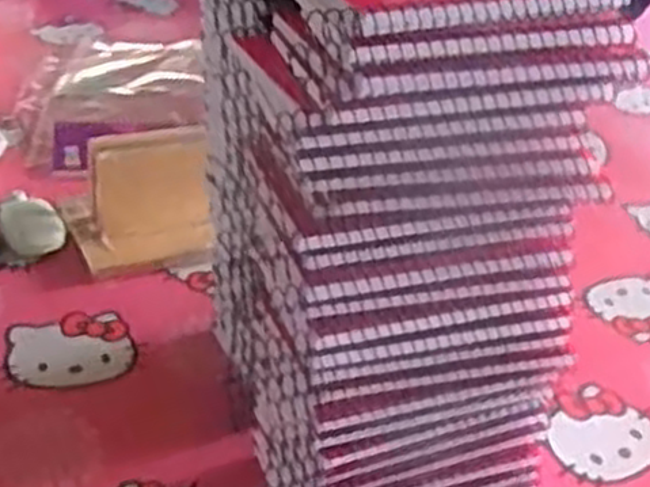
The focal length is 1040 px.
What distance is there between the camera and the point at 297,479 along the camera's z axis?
484 mm

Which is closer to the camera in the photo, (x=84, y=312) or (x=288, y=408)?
(x=288, y=408)

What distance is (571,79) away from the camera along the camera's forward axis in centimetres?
43.5

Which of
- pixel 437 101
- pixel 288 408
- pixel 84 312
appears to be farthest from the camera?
pixel 84 312

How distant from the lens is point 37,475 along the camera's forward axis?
57.1 cm

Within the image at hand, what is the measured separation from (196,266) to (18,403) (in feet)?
0.589

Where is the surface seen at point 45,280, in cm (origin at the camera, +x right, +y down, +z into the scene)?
(-19.6, 2.5, 72.8)

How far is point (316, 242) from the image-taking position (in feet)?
1.431

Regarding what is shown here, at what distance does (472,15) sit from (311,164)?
8.8cm

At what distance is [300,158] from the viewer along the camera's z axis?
1.373 feet

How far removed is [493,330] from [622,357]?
10.10 inches

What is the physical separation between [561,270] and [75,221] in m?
0.414

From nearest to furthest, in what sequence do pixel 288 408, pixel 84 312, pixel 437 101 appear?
pixel 437 101
pixel 288 408
pixel 84 312

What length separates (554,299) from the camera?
19.29 inches

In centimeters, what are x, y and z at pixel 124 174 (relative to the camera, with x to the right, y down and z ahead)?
(-14.3, -5.0, 73.7)

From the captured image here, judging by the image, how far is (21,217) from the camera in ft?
2.443

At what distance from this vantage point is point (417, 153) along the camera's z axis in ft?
1.420

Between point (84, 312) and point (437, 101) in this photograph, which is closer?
point (437, 101)

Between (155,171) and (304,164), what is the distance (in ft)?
1.120

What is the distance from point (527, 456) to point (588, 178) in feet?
0.539

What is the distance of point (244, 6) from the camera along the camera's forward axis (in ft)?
1.585

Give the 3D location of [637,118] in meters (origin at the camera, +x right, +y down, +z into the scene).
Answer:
(0.318, -0.127, 1.049)
